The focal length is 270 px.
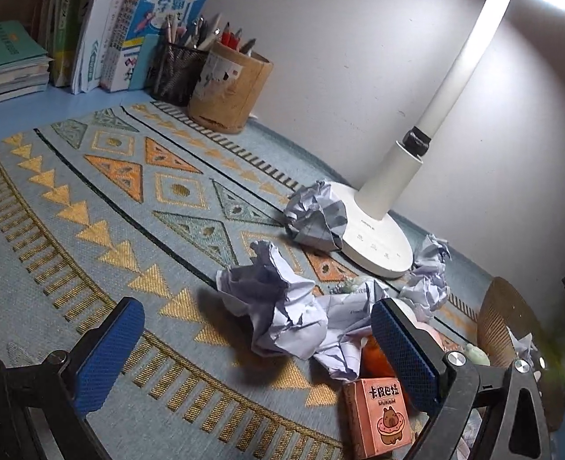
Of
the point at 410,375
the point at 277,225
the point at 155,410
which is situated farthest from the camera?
the point at 277,225

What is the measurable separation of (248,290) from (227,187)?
15.0cm

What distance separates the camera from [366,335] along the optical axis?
0.180m

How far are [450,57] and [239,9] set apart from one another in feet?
1.111

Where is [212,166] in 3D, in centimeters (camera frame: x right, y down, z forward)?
(-7.8, -7.1, 29.1)

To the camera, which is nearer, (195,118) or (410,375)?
(410,375)

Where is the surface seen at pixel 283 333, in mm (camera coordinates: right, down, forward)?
(1, 51, 128)

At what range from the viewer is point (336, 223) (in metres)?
0.260

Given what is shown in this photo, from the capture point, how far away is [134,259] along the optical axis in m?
0.161

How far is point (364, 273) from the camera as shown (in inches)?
11.04

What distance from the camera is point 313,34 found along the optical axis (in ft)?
1.091

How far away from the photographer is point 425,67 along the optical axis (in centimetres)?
30.5

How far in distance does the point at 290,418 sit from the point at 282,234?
0.546 ft

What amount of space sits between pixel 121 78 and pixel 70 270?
335mm

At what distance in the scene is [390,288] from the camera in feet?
0.929

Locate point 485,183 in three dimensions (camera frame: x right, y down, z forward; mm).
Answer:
(328, -70, 343)

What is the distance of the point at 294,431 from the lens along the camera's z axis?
0.422 ft

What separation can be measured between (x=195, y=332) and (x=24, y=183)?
7.14 inches

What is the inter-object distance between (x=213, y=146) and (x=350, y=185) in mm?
219

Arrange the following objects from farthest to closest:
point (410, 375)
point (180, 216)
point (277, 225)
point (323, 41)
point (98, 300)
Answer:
point (323, 41)
point (277, 225)
point (180, 216)
point (98, 300)
point (410, 375)

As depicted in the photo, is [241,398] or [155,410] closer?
[155,410]

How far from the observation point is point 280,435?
123mm

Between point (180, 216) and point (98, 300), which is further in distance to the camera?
point (180, 216)
